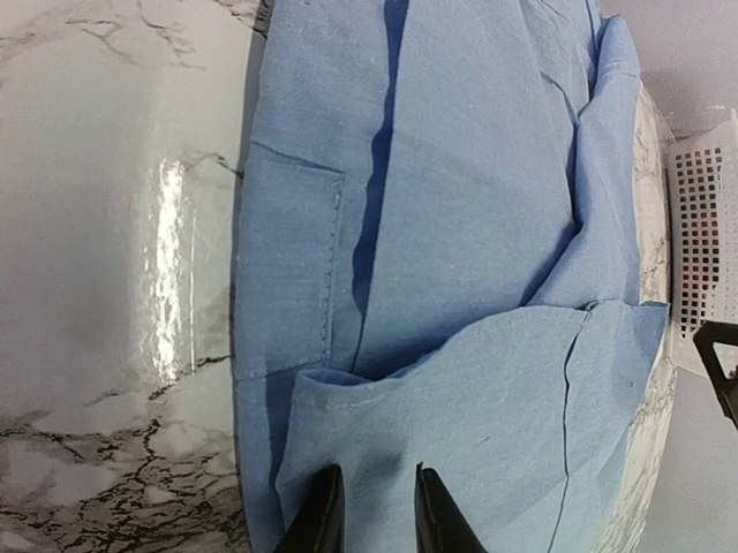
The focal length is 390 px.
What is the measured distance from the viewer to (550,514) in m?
0.161

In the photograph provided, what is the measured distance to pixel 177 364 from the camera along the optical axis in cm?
7.8

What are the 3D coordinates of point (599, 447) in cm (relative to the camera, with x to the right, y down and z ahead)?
(12.6, 9.3, 18.3)

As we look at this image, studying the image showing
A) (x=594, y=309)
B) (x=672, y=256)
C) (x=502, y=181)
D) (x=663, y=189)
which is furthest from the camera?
(x=672, y=256)

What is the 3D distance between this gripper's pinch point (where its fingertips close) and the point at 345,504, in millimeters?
11

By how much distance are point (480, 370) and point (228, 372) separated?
7.1cm

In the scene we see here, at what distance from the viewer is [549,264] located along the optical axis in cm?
14.2

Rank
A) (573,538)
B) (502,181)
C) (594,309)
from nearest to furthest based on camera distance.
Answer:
1. (502,181)
2. (594,309)
3. (573,538)

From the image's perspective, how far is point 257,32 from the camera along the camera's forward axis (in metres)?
0.084

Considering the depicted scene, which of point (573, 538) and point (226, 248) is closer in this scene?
point (226, 248)

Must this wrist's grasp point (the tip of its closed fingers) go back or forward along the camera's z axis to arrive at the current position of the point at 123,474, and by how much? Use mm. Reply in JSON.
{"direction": "back", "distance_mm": 24}

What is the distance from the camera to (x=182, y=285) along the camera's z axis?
0.078 m

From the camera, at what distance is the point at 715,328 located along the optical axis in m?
0.161

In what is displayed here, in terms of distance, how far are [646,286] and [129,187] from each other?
15.20 inches

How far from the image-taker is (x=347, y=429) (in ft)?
0.285

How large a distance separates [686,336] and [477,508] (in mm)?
421

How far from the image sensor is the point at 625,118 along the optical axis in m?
0.203

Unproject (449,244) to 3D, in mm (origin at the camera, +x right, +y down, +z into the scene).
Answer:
(20, -11, 105)

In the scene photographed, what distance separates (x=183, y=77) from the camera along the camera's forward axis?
0.074 m

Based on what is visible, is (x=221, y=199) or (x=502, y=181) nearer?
(x=221, y=199)

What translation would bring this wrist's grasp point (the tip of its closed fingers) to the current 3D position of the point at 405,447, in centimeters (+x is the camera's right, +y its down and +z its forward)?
(0.7, -0.9, 0.6)

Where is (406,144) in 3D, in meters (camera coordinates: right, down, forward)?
(0.007, -0.034, 0.091)

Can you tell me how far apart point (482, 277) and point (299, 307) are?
0.058m

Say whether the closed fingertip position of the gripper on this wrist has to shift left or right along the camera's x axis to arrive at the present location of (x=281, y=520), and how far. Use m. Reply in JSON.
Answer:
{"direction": "left", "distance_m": 0.026}

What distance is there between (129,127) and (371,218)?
0.197ft

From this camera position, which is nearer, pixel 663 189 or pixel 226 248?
pixel 226 248

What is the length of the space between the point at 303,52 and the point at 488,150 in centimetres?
6.2
